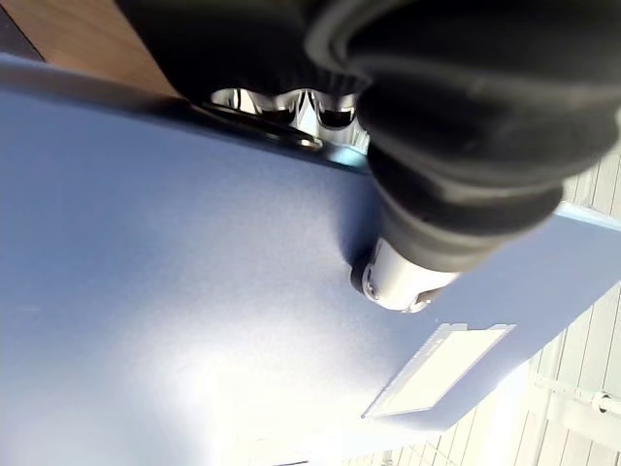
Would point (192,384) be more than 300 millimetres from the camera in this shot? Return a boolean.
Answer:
false
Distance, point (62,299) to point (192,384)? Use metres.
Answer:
0.064 metres
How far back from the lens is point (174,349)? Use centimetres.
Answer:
10.9 centimetres
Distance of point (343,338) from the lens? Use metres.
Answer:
0.136 metres
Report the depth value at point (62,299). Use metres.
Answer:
0.083 metres
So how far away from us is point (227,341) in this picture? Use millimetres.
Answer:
115 millimetres
